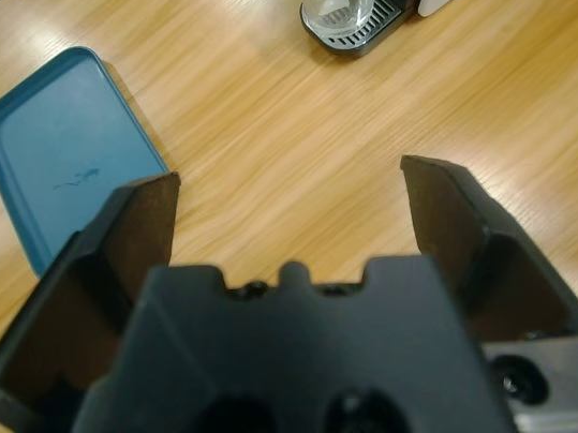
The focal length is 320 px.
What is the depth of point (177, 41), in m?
0.36
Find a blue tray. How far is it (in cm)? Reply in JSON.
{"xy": [63, 140], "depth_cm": 35.8}
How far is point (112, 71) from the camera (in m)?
0.37
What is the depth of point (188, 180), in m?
0.33
